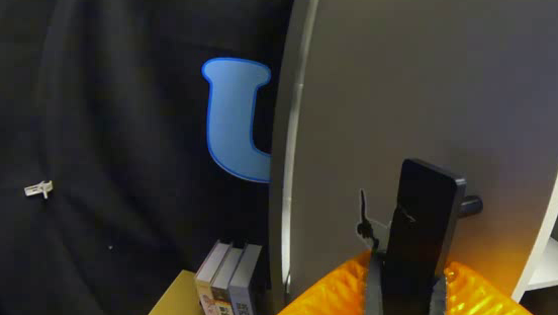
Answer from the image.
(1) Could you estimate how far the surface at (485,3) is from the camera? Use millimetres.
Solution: 107 mm
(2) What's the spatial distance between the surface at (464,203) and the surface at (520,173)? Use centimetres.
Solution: 2.9 cm
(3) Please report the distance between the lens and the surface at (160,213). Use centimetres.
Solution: 70.6 cm
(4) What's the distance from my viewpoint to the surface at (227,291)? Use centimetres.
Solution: 32.5 cm
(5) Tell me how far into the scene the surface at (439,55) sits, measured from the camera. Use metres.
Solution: 0.132 m
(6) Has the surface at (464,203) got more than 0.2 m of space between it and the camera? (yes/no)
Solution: no
